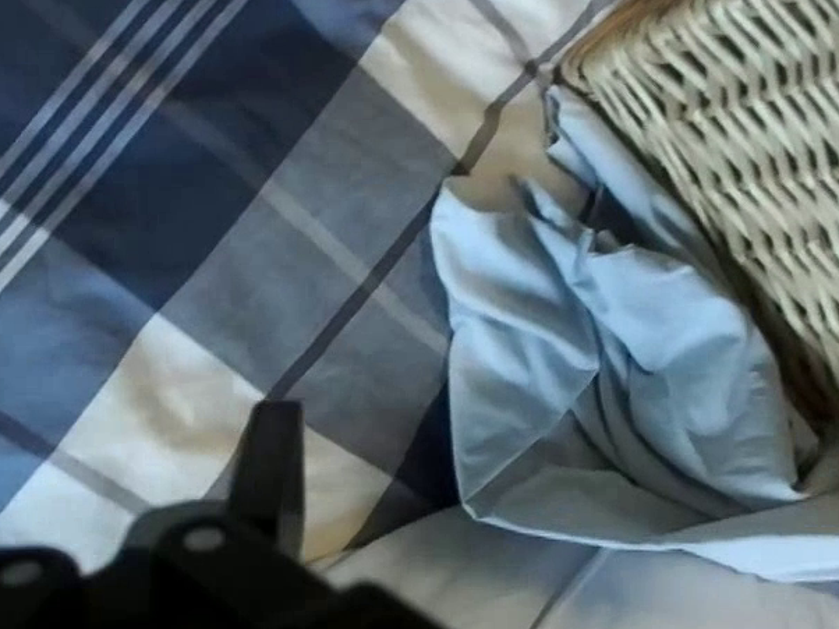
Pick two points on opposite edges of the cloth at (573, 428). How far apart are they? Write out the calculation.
True size ≈ 17.6 cm
Opposite edges: (464, 501), (748, 314)
Size in pixels = √((748 − 464)² + (501 − 314)²) = 340 px
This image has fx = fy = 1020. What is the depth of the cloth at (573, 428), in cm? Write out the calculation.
Distance from the camera = focal length × true size / size in pixels = 1020 × 17.6 / 340 = 52.8 cm
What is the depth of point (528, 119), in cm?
56.8
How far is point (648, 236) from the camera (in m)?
0.555
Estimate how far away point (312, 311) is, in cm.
51.0
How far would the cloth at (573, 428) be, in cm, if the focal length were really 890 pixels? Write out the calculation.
Distance from the camera = focal length × true size / size in pixels = 890 × 17.6 / 340 = 46.1 cm
